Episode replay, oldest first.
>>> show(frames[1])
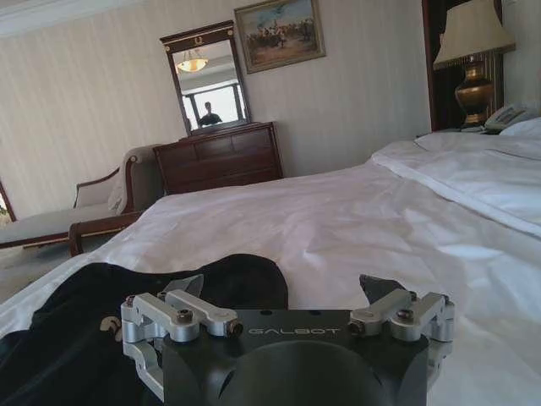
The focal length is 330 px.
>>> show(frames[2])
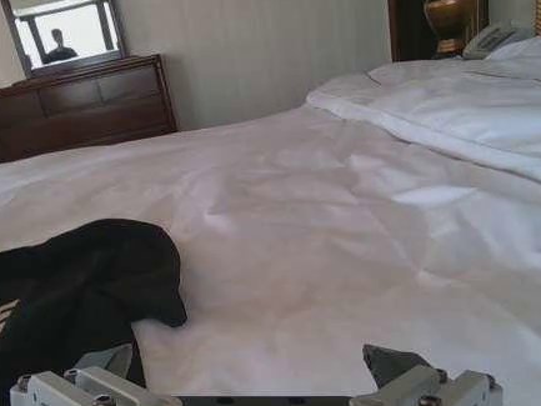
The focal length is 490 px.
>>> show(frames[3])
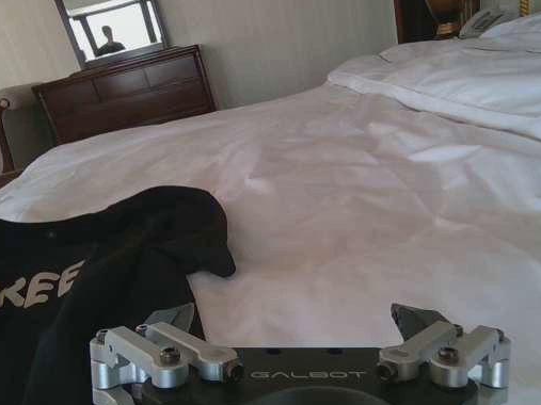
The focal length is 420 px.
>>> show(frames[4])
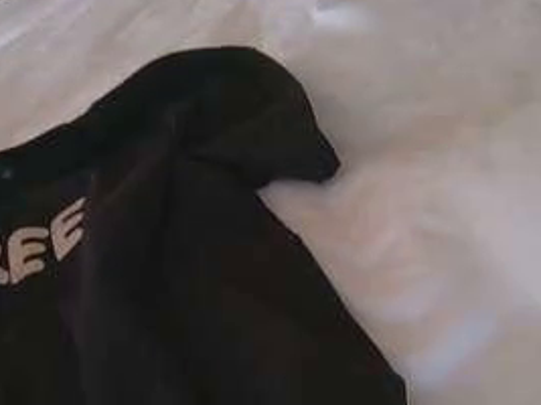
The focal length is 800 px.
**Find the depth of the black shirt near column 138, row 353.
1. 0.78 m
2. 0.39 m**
2. 0.39 m

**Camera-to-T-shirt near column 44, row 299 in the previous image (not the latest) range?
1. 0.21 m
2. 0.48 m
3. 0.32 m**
2. 0.48 m

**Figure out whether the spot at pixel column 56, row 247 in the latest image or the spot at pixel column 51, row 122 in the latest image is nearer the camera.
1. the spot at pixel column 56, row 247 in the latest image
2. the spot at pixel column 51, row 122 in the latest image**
1. the spot at pixel column 56, row 247 in the latest image

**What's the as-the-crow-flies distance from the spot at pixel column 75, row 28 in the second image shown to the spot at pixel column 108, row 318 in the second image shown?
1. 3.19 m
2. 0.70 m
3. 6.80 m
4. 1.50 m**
1. 3.19 m

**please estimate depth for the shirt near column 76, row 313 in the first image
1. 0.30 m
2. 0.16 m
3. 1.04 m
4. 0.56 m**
4. 0.56 m

